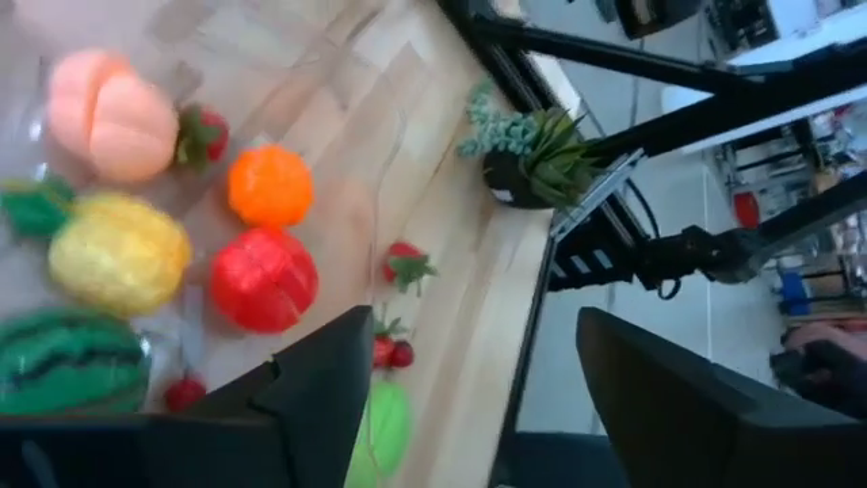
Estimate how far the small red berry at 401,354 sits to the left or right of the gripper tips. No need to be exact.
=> Left: 37 millimeters
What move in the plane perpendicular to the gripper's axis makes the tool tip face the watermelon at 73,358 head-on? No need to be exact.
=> Left: 146 millimeters / down: 39 millimeters
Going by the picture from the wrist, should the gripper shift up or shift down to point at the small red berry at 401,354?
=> Down
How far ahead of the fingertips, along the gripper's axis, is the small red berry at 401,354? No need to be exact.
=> ~177 millimeters
